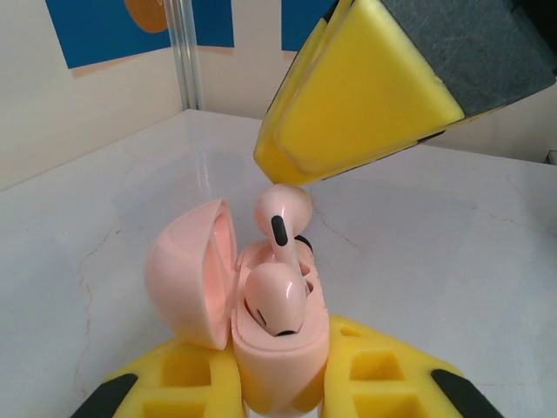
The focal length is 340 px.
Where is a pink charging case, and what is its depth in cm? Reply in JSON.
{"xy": [196, 274], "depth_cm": 6.6}
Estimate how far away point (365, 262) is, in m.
0.34
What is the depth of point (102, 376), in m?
0.24
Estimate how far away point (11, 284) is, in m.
0.32
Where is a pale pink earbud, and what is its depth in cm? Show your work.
Position in the image: (275, 289)
Opposite edges: (275, 262), (275, 335)
Size in pixels = 335 - 262 = 73 px
True size ≈ 1.5 cm
Distance = focal length × true size / size in pixels = 340 × 1.5 / 73 = 7.0 cm
